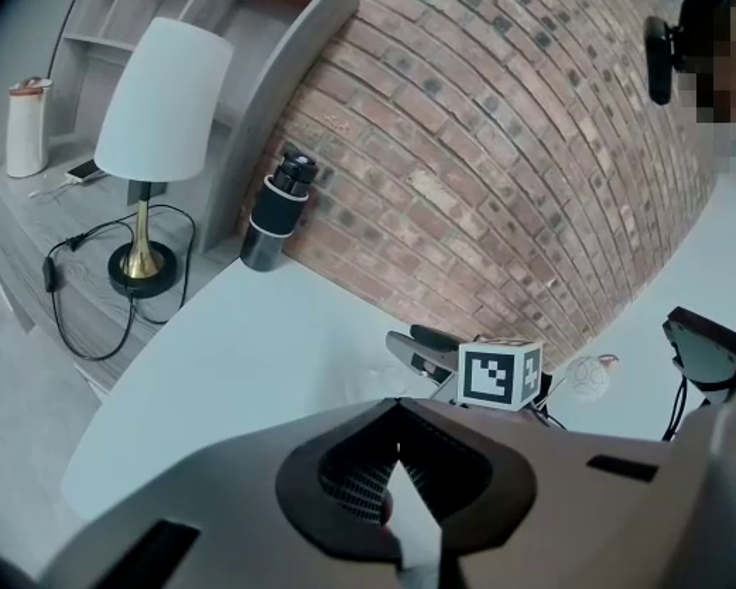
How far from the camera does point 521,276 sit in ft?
1.758

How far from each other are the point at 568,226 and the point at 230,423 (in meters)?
0.852

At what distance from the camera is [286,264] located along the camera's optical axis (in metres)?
0.534

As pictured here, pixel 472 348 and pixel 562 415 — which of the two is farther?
pixel 562 415

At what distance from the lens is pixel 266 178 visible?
0.354m

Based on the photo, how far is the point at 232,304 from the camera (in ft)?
1.207

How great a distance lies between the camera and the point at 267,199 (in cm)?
36.0

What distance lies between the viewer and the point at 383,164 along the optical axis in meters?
0.422

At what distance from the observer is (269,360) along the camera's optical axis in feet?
1.106

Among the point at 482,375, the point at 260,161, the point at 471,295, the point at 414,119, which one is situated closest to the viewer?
the point at 482,375

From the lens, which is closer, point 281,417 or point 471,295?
point 281,417

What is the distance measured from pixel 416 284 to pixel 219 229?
1.676 feet

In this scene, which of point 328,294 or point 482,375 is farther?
point 328,294

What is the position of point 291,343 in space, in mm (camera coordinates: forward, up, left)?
(386, -91, 142)

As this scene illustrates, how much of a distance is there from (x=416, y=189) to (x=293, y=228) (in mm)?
280

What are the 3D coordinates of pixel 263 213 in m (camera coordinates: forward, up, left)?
(0.375, 0.150, 0.198)

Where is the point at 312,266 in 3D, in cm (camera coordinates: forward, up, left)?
(57.4, 7.6, 15.0)

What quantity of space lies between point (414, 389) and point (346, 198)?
0.475 meters

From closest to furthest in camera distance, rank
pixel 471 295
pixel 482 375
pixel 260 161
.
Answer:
pixel 482 375 < pixel 260 161 < pixel 471 295

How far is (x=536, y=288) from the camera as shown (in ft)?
1.819

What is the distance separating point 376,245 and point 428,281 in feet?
0.584

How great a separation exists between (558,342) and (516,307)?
1.209 ft

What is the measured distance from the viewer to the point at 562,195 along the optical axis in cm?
39.3
